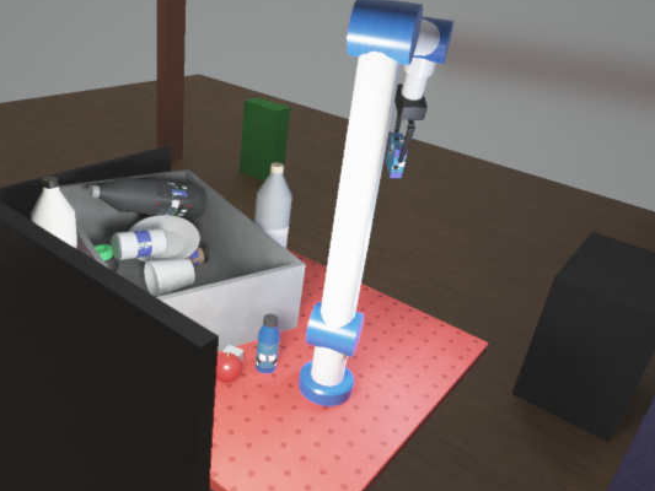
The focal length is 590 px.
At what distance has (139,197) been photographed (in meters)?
1.447

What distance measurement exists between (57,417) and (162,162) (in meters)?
1.336

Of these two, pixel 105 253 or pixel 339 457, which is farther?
pixel 105 253

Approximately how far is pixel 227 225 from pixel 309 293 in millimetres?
278

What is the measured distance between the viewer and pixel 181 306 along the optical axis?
1.138m

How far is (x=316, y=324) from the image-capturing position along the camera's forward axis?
110.3 centimetres

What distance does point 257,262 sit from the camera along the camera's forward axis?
4.732 feet

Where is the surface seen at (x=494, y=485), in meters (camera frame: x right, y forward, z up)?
(0.593, 2.171, -0.860)

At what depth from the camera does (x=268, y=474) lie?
0.995 metres

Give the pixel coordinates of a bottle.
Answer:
(268, 345)

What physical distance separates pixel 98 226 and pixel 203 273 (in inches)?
13.36

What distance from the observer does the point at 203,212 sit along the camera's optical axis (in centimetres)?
160.1

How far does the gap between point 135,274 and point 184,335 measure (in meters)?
1.095

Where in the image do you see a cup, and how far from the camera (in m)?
[167,275], 1.360 m

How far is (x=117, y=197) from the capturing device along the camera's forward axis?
4.654 ft

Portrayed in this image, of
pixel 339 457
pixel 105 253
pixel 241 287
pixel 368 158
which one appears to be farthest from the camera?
pixel 105 253

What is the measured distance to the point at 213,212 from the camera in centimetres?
159.0

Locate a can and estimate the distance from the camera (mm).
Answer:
[139,243], 1387 mm

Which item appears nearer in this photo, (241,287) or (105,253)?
(241,287)

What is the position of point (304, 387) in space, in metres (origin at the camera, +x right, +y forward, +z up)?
(-0.047, 1.163, -0.279)
